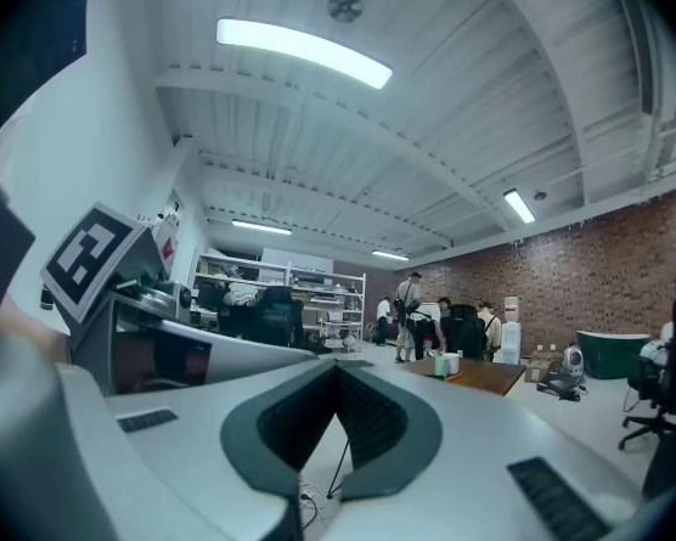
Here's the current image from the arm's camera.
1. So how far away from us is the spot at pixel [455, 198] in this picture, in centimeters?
282 cm
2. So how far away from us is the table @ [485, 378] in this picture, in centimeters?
75 cm
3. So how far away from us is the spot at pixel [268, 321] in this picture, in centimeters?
178 cm
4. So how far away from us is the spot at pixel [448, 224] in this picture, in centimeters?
372 cm
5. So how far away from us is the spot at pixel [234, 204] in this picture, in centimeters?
357 cm
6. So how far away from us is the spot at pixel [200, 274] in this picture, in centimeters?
336 cm
